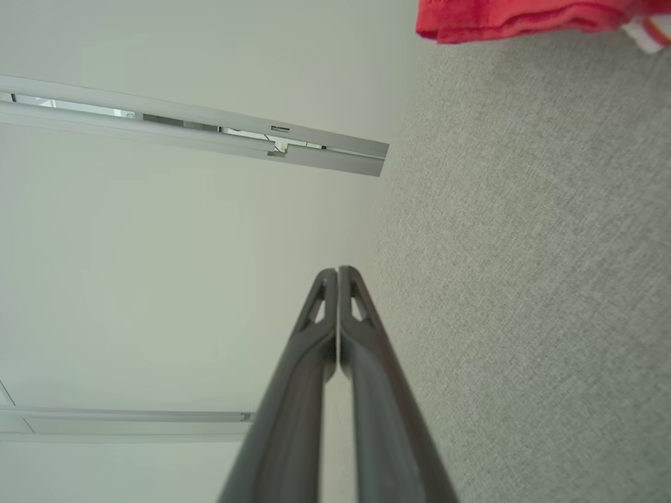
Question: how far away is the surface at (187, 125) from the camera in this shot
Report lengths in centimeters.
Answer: 65 cm

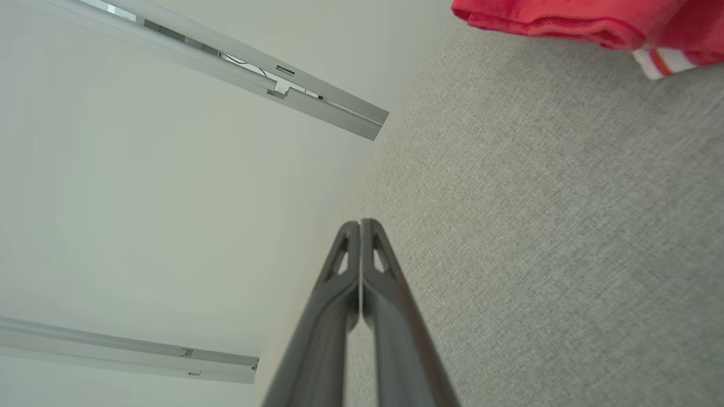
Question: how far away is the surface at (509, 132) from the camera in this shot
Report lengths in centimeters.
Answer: 21 cm

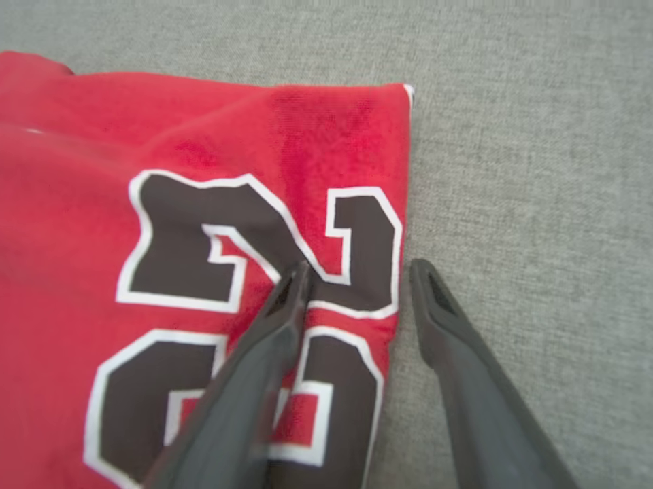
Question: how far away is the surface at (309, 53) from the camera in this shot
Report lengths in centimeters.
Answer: 14 cm

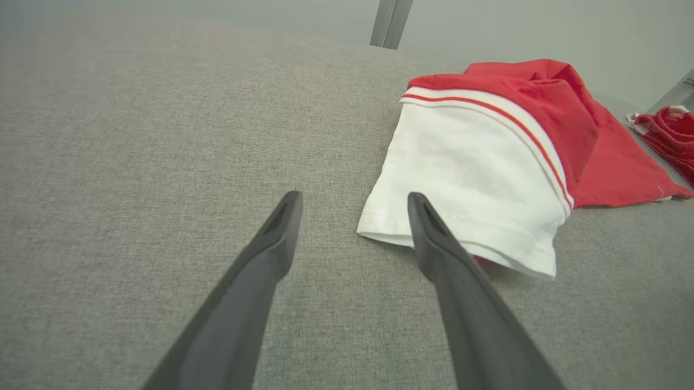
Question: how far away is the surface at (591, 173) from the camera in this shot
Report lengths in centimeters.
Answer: 25 cm

